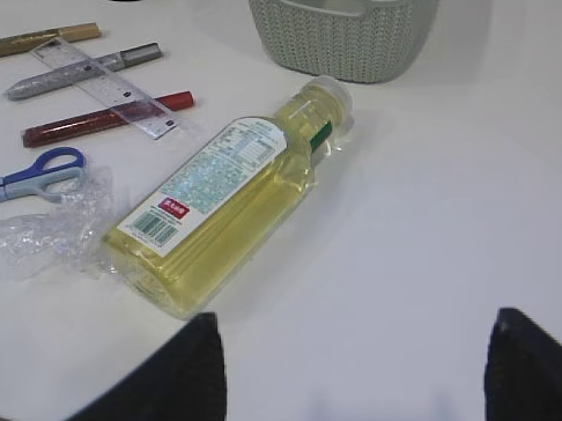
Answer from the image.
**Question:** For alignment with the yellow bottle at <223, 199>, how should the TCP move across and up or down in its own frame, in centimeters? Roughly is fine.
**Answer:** 8cm left; 7cm down

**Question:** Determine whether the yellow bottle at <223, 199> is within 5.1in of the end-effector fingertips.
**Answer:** no

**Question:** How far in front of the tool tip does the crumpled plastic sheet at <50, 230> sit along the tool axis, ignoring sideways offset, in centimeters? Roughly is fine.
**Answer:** 23cm

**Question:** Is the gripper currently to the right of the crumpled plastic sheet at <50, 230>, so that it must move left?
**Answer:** yes

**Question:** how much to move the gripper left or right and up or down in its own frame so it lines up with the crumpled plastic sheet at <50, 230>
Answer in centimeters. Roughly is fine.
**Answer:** 19cm left; 9cm down

